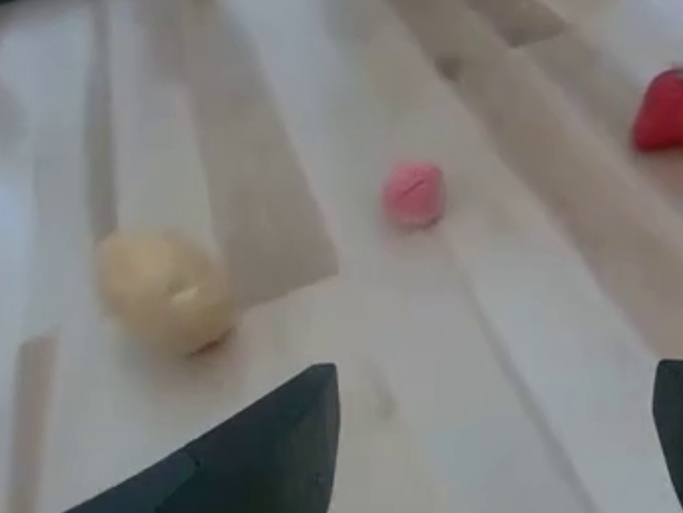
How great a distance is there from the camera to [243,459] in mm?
73

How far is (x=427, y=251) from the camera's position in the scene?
0.27 meters

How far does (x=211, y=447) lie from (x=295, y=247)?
8.35 inches

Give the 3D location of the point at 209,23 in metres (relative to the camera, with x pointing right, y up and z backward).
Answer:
(-0.086, 0.156, -0.457)

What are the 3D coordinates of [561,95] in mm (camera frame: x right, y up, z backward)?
(111, 81, -317)

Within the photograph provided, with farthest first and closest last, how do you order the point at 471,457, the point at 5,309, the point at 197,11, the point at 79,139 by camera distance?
the point at 197,11, the point at 79,139, the point at 5,309, the point at 471,457

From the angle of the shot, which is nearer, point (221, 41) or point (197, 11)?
point (221, 41)

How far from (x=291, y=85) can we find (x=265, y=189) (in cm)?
8.9

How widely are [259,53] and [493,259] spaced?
0.23 metres

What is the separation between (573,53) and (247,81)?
0.19 meters

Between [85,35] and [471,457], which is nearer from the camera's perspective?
[471,457]

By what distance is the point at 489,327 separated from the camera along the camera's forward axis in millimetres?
234

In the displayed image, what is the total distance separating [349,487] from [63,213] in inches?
8.51

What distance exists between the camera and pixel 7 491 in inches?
9.41

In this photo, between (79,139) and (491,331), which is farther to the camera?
(79,139)

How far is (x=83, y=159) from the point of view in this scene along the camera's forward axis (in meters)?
0.38

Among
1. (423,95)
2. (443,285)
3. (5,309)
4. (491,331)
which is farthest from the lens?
(423,95)

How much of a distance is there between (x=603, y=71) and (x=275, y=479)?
0.31 m

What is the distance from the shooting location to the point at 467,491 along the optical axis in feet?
0.64

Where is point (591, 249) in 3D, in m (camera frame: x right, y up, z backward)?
(0.099, 0.003, -0.247)

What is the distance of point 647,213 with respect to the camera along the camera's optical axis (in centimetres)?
25.1

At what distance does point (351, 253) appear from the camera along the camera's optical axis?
0.909 feet

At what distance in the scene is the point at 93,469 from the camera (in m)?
0.24
